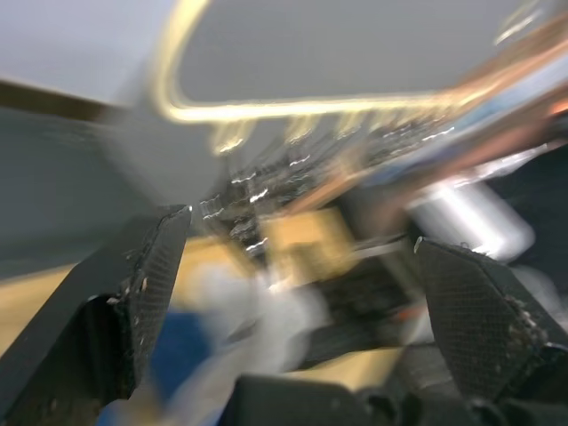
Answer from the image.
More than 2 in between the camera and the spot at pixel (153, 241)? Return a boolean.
True
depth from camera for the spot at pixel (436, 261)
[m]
0.097 m.
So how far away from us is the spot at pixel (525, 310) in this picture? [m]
0.070 m.
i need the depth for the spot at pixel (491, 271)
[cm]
8.0 cm.
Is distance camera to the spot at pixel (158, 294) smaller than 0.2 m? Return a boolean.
True
